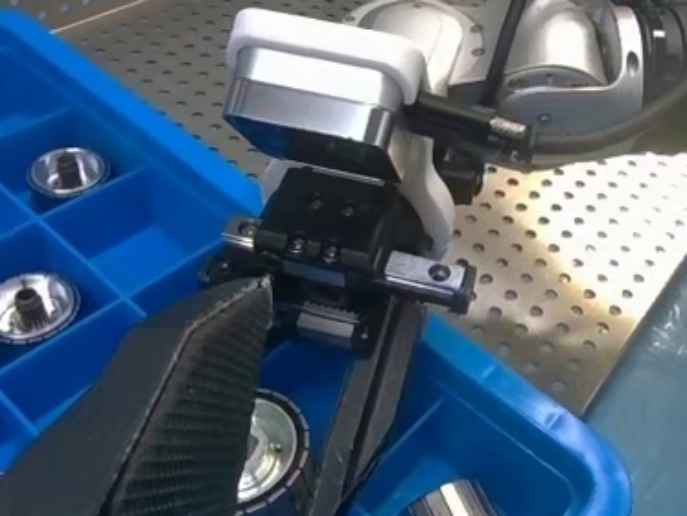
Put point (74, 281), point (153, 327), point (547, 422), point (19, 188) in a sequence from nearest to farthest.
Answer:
point (153, 327) → point (547, 422) → point (74, 281) → point (19, 188)

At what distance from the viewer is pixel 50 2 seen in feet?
1.515

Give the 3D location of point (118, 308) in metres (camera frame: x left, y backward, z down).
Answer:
(0.082, -0.279, 0.019)

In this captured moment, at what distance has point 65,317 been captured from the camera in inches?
11.09

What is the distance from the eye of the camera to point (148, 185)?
32.9 centimetres

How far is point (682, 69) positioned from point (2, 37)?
31.1 centimetres

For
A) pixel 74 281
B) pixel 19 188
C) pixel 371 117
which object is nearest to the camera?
pixel 371 117

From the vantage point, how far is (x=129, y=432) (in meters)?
0.068

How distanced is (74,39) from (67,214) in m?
0.201

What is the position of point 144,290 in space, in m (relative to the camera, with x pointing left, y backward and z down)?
(0.075, -0.287, 0.012)

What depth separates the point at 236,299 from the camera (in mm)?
94

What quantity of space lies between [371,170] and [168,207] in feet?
0.509

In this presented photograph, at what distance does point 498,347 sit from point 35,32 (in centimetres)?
26.7

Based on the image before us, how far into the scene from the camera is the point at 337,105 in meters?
0.173

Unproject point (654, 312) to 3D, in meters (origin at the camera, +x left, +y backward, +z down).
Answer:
(-0.153, -0.341, 0.027)

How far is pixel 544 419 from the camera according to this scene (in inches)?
9.10

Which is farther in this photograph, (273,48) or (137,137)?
(137,137)

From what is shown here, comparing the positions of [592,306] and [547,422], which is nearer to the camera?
[547,422]

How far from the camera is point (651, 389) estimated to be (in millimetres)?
312

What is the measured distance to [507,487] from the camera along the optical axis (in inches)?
9.70

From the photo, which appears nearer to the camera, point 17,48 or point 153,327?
point 153,327

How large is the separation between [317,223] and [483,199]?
194 mm
